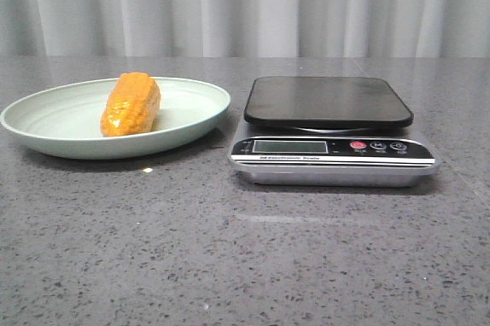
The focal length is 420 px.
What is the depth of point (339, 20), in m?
0.789
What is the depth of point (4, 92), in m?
0.801
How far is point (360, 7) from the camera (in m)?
0.730
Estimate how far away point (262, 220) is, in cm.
29.3
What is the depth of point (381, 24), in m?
0.796
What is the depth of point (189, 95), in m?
0.469
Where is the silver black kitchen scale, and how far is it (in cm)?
(328, 131), 33.1 cm
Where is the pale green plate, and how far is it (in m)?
(65, 119), 0.425 m
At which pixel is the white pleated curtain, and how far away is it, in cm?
(48, 9), 73.6 cm
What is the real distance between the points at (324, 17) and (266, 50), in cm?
14.0
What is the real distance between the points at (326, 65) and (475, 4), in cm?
29.8
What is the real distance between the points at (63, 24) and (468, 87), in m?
0.776
